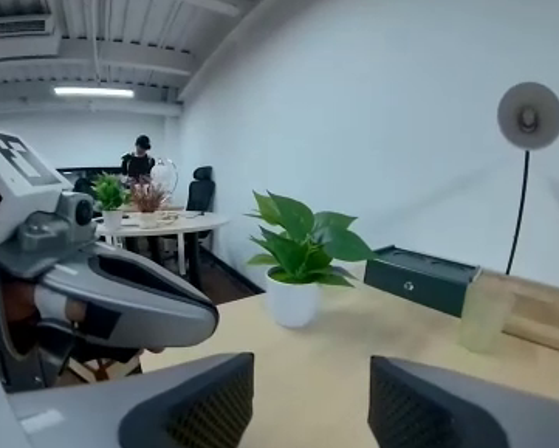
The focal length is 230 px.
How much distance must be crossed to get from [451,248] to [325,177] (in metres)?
0.744

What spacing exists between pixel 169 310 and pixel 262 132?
1.823 m

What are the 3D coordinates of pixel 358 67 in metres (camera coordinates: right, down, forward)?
(0.376, -0.806, 1.040)

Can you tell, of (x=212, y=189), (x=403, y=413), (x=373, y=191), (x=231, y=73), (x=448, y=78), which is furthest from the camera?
(x=212, y=189)

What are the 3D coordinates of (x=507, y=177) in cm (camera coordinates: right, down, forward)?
(74.9, -17.7, 56.5)

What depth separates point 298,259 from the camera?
0.339m

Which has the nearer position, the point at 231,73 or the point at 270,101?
the point at 270,101

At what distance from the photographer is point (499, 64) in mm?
532

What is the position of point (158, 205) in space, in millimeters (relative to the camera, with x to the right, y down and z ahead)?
(-621, -101, 1162)

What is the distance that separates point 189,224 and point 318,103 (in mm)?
1020

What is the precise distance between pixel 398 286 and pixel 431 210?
52.5 centimetres

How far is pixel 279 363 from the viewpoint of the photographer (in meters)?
0.267

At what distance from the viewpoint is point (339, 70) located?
3.727ft

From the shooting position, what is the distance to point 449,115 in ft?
2.345

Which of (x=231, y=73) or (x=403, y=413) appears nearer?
(x=403, y=413)

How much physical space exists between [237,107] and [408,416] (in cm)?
242.9

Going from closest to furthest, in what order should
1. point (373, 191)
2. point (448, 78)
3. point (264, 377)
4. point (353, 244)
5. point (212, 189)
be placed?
point (264, 377), point (353, 244), point (448, 78), point (373, 191), point (212, 189)

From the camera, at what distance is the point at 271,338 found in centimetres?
32.0

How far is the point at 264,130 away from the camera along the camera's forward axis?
1.768 metres

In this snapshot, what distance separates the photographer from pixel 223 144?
7.877 feet

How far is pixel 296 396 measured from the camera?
0.700 feet

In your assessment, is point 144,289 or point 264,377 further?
point 264,377

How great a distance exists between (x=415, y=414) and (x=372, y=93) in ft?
4.006
